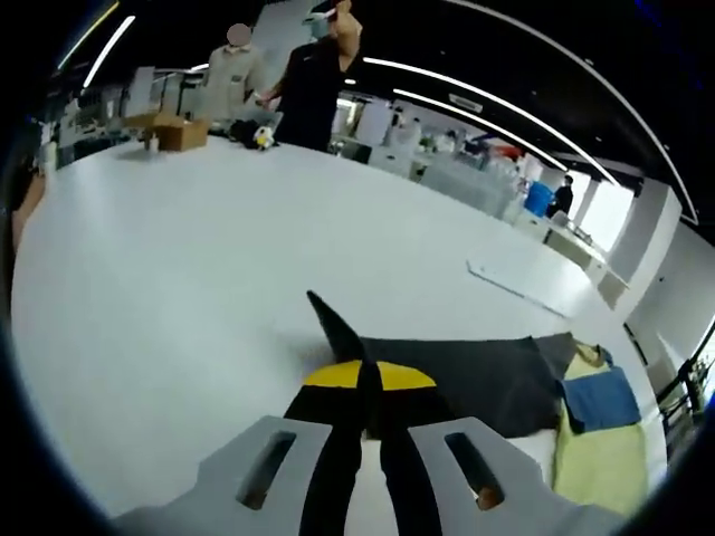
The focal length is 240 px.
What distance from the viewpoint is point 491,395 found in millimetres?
186

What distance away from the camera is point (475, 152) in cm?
534.7

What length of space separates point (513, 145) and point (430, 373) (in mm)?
6898

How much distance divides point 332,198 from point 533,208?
8.474 feet

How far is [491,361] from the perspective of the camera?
0.225m

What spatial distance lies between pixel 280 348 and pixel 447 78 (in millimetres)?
5372

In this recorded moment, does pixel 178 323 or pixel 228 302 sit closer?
pixel 178 323

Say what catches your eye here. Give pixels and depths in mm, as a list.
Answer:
- grey sleeve [469, 374]: 205 mm

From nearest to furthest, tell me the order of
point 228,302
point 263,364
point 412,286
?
point 263,364 < point 228,302 < point 412,286

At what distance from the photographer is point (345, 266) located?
0.311 metres

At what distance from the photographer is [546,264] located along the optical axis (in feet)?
2.037

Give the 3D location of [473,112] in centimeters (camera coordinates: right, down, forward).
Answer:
(275.4, -392.7, 480.4)

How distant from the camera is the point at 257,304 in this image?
0.705 ft

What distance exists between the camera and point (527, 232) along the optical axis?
6.807 feet

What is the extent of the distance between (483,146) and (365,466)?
6849 millimetres

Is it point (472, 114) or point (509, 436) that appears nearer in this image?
point (509, 436)

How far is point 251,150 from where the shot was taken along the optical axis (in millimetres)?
787

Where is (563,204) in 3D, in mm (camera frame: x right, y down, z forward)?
(3455, -1025, 3010)
